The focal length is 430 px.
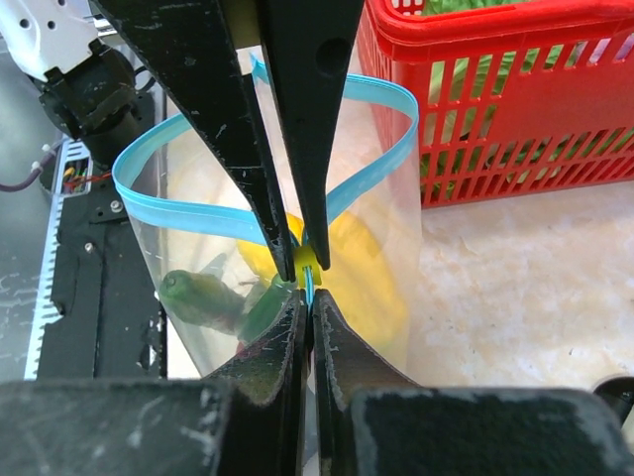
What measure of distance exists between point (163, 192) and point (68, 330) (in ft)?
0.581

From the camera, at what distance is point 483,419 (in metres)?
0.032

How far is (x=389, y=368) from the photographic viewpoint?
8.5 cm

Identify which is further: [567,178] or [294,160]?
[567,178]

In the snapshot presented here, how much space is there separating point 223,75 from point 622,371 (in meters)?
0.422

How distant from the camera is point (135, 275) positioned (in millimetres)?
445

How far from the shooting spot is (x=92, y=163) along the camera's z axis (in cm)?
51.5

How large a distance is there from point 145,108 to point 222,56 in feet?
1.731

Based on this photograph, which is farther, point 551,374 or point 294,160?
point 551,374

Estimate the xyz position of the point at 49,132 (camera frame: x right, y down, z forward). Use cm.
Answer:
(-35.1, -13.8, 56.3)

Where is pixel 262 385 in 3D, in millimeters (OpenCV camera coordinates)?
(-9, 25, 73)

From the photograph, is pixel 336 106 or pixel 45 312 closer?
pixel 336 106

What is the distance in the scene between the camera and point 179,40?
0.078 meters

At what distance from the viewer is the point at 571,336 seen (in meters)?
0.380

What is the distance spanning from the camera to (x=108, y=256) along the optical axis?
1.497 feet

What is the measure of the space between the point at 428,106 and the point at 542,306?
0.745 ft

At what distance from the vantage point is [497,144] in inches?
14.29
